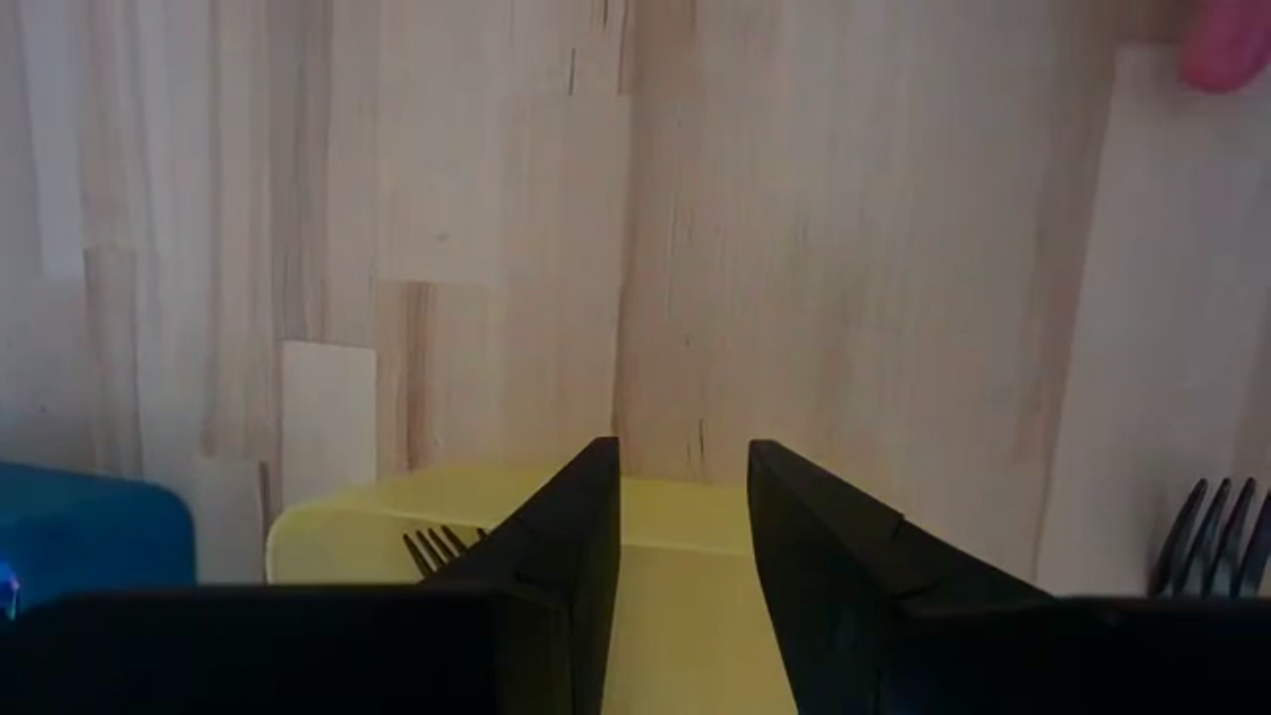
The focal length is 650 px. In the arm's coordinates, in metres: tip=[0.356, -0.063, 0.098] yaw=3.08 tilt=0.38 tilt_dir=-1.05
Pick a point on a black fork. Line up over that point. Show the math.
Black fork: pixel (1202, 569)
Spot straight below the gripper: (741, 410)
Offset right in the image ≈ 0.137 m
Offset up in the image ≈ -0.046 m
Image right, in the arm's axes = (cos(yaw), sin(yaw)) = (cos(3.08), sin(3.08)) = (-0.998, 0.062)
Image up, in the arm's axes = (-sin(yaw), cos(yaw)) = (-0.062, -0.998)
Move = offset right · image right + offset up · image up = 0.137 · (-0.998, 0.062) + (-0.046) · (-0.062, -0.998) = (-0.134, 0.054) m
Goal = tip + move = (0.356, -0.063) + (-0.134, 0.054) = (0.222, -0.009) m
Length of the move = √((-0.134)² + 0.054²) = 0.144 m
Lined up to begin with (within 0.02 m)? 0.144 ≥ 0.02, so no
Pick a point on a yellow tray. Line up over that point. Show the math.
Yellow tray: pixel (696, 658)
Spot straight below the gripper: (741, 410)
Offset right in the image ≈ -0.016 m
Offset up in the image ≈ -0.090 m
Image right, in the arm's axes = (cos(yaw), sin(yaw)) = (cos(3.08), sin(3.08)) = (-0.998, 0.062)
Image up, in the arm's axes = (-sin(yaw), cos(yaw)) = (-0.062, -0.998)
Move = offset right · image right + offset up · image up = -0.016 · (-0.998, 0.062) + (-0.090) · (-0.062, -0.998) = (0.022, 0.089) m
Goal = tip + move = (0.356, -0.063) + (0.022, 0.089) = (0.378, 0.026) m
Length of the move = √(0.022² + 0.089²) = 0.092 m
Lined up to begin with (within 0.02 m)? 0.092 ≥ 0.02, so no
